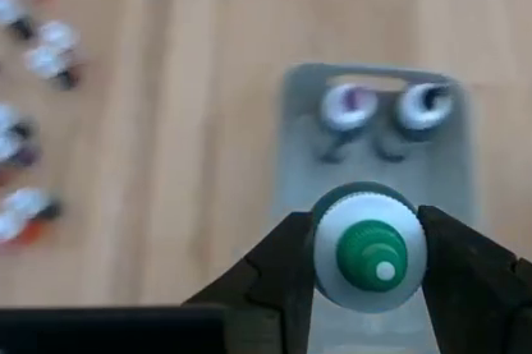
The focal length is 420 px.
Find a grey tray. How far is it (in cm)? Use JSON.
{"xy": [388, 339], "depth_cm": 31.6}
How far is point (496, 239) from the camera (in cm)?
35.0
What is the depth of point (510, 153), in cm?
37.4
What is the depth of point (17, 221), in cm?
29.2
